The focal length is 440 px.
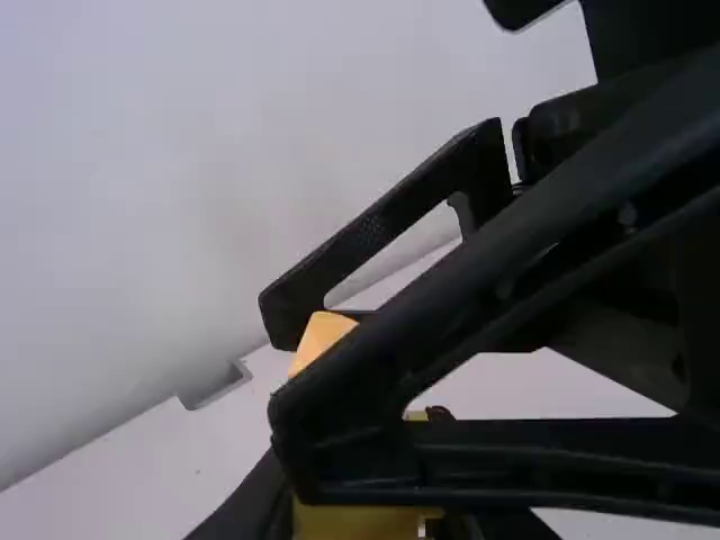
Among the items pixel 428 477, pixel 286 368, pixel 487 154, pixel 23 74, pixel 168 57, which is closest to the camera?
pixel 428 477

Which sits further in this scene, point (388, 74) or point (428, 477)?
point (388, 74)

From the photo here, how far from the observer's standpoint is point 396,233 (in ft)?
0.380

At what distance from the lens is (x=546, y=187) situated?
0.185 ft

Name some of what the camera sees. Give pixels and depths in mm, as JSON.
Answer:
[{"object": "yellow block", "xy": [358, 523], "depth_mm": 70}]

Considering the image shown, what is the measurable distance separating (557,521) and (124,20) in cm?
45.8

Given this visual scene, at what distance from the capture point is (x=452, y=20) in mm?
495

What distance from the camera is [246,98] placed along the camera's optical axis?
1.196 ft

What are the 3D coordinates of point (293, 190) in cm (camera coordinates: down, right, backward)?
(-8.3, -7.6, -43.6)

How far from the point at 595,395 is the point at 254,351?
34.0 centimetres

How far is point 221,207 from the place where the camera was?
1.277 ft

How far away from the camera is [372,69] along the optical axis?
44.3 cm

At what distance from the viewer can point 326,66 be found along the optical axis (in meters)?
0.405

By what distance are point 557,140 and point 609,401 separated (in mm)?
384

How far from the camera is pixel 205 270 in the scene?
404mm

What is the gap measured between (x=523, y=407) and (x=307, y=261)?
1.161 feet

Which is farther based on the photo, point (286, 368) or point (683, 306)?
point (286, 368)

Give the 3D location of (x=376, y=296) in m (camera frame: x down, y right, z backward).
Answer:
(0.027, 0.008, -0.541)
